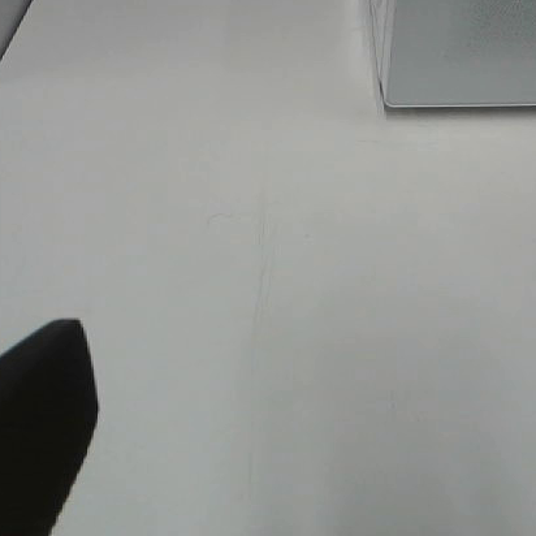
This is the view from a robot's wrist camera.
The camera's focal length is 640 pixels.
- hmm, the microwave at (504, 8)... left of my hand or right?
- Right.
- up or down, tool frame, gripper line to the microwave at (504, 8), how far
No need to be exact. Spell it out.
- Three centimetres up.
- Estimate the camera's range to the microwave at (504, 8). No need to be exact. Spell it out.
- Forty-seven centimetres.
